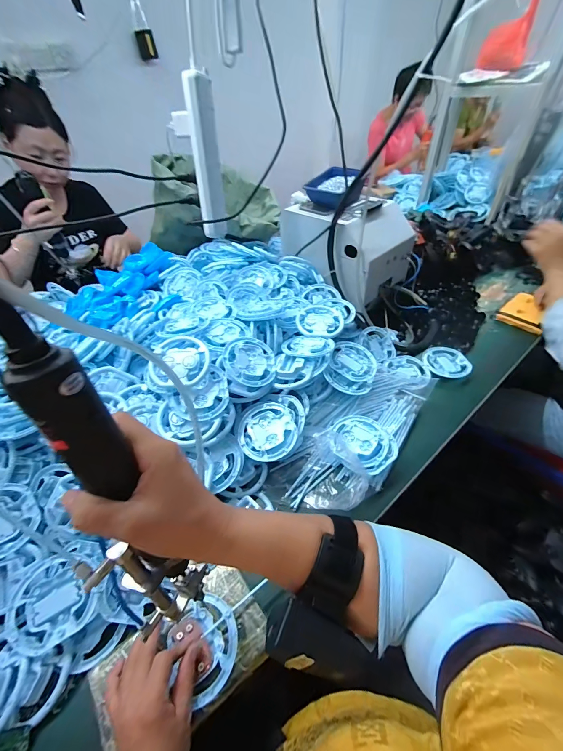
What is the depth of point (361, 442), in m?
0.547
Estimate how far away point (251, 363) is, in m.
0.567
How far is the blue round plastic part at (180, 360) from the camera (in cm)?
53.0
